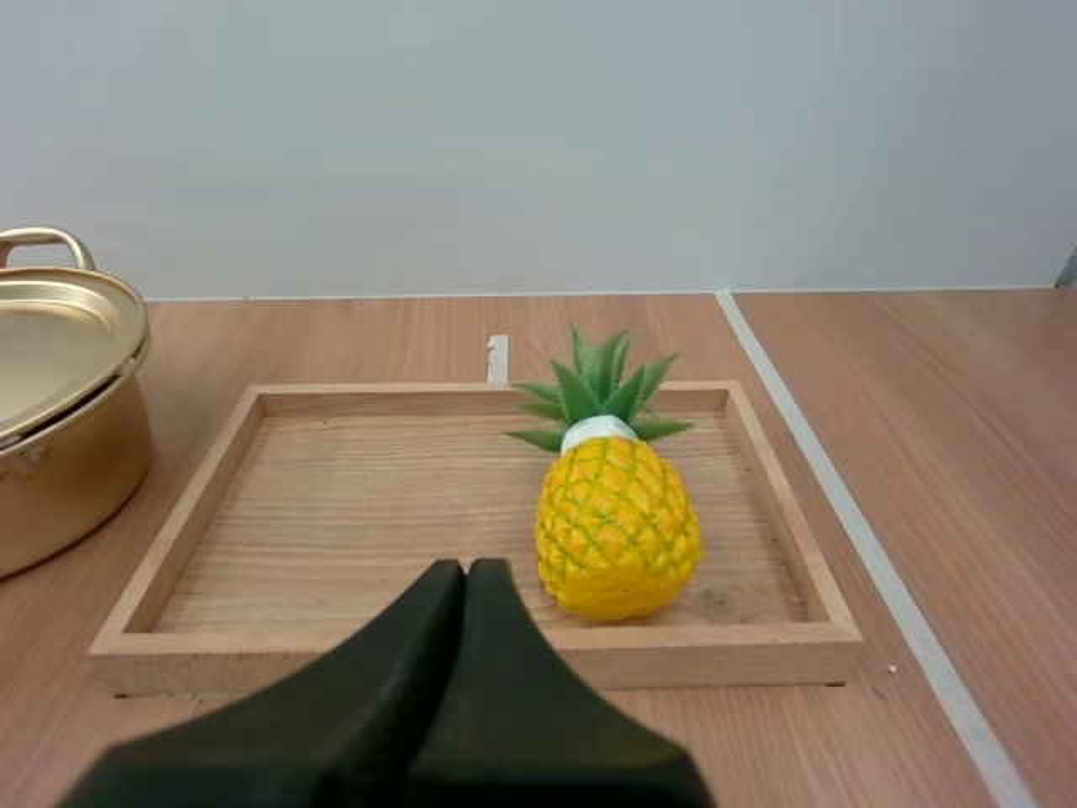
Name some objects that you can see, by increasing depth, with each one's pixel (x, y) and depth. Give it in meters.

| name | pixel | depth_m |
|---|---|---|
| yellow toy pineapple | [618, 531] | 0.210 |
| gold metal pot | [76, 443] | 0.260 |
| wooden tray | [313, 509] | 0.291 |

